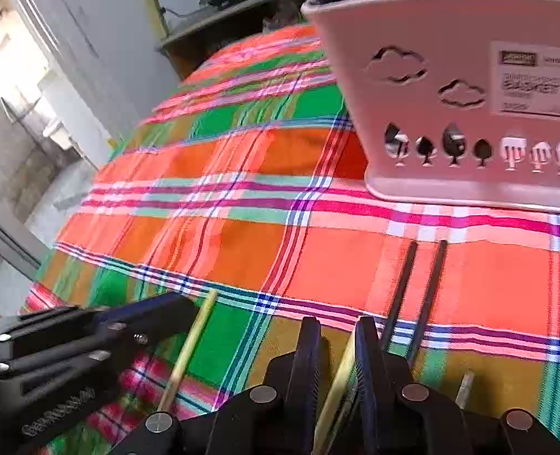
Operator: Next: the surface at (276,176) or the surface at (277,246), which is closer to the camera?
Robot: the surface at (277,246)
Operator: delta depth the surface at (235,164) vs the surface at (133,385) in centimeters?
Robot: 7.8 centimeters
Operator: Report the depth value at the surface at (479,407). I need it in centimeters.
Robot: 9.6 centimeters
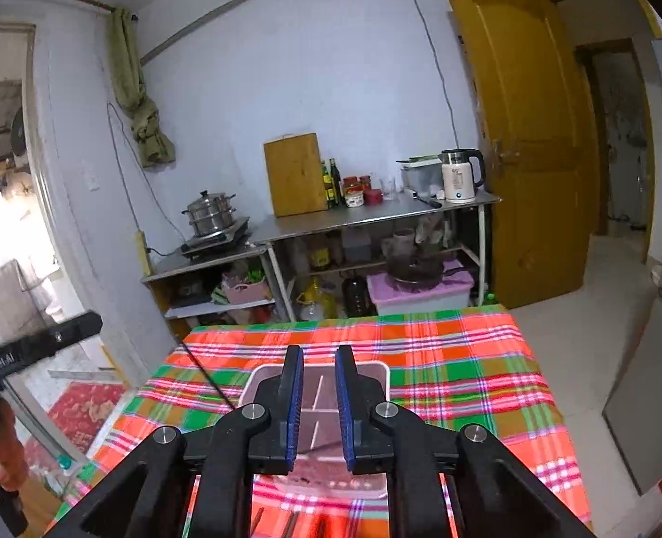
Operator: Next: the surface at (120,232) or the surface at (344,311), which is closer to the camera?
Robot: the surface at (120,232)
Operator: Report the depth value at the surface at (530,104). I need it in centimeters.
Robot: 104.3 centimeters
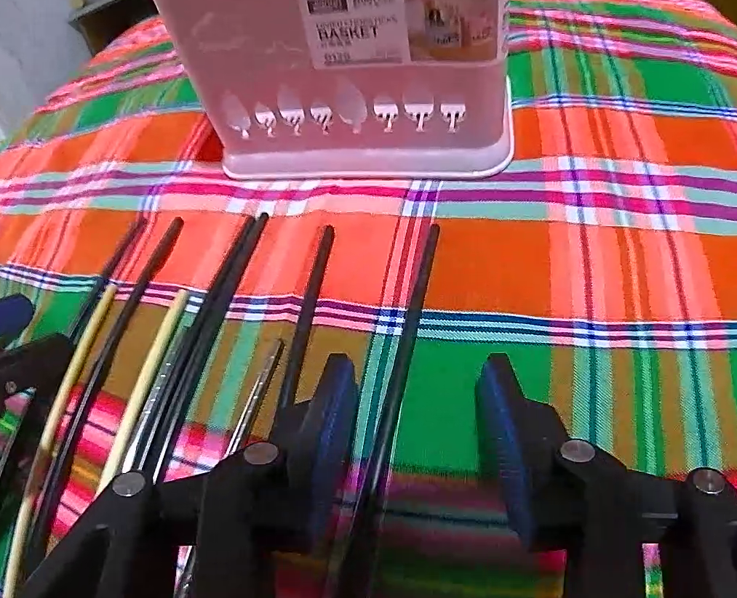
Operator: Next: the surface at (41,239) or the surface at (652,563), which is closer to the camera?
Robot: the surface at (652,563)
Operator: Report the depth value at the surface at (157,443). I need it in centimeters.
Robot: 14.2 centimeters
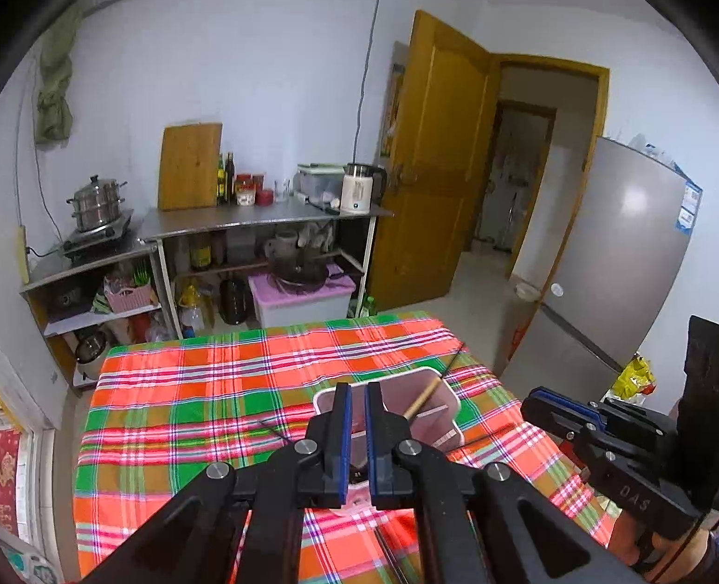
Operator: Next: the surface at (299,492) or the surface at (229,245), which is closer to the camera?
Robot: the surface at (299,492)
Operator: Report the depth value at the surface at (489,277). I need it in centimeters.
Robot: 280.4 centimeters
